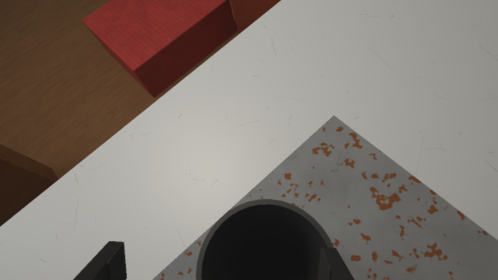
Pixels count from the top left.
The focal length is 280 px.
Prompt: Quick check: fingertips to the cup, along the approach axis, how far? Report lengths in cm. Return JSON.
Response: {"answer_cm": 9.2}

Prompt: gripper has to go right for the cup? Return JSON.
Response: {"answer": true}

